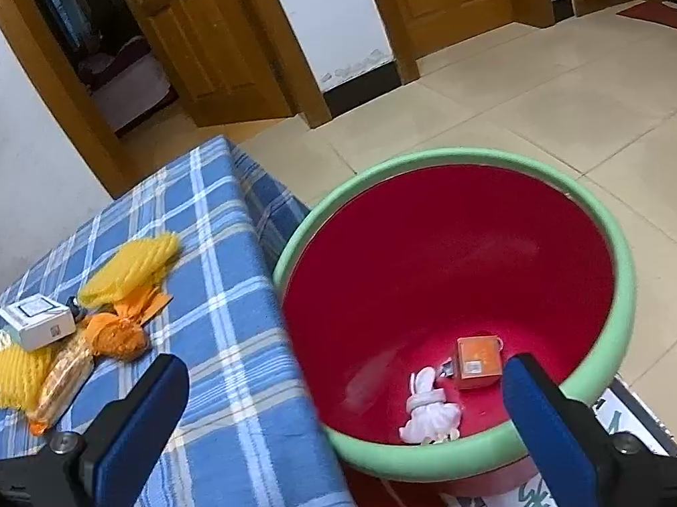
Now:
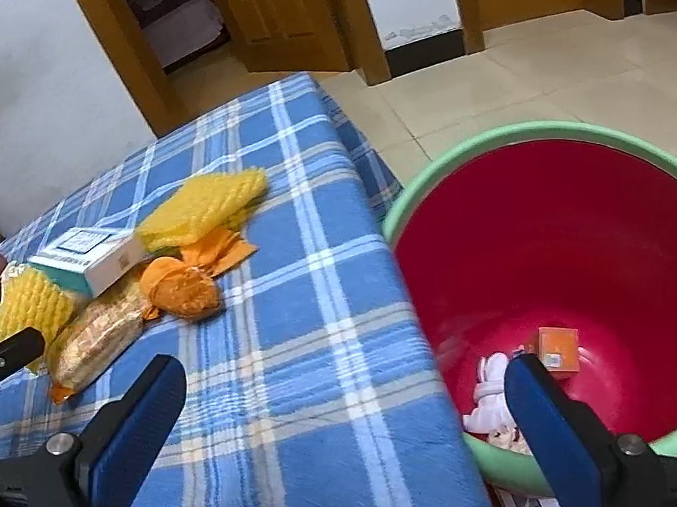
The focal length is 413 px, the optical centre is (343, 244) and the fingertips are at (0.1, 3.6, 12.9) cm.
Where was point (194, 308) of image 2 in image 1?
[127, 349]
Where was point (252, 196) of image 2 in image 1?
[167, 256]
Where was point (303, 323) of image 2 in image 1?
[204, 353]
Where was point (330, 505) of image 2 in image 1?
[222, 490]
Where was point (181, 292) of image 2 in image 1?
[117, 338]
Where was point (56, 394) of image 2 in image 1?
[34, 428]
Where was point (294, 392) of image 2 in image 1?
[196, 406]
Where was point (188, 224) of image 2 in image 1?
[114, 284]
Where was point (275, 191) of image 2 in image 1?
[188, 249]
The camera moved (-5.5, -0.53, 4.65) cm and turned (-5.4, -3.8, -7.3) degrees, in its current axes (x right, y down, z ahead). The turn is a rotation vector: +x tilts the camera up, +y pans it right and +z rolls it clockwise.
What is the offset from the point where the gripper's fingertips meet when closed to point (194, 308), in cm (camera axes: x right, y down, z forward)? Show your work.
Same point in image 1: (127, 349)
Lens distortion: too large to triangulate
Depth by eye ≈ 20.4 cm
Right of the camera ≈ -7.8 cm
Down from the camera ≈ 3.4 cm
Offset = (right, down, depth) - fingertips = (-7.8, 3.4, 20.4) - (0.1, 3.6, 12.9) = (-7.9, -0.2, 7.5) cm
Between the fingers? no
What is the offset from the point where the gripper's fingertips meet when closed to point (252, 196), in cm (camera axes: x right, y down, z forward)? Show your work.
Same point in image 1: (167, 256)
Lens distortion: too large to triangulate
Depth by eye ≈ 26.4 cm
Right of the camera = (x - centre x) · depth / focal length = (252 - 343) · 26.4 / 413 = -5.8 cm
Down from the camera = (y - centre y) · depth / focal length = (196 - 244) · 26.4 / 413 = -3.1 cm
Offset = (right, down, depth) - fingertips = (-5.8, -3.1, 26.4) - (0.1, 3.6, 12.9) = (-5.9, -6.7, 13.5) cm
Between the fingers? no
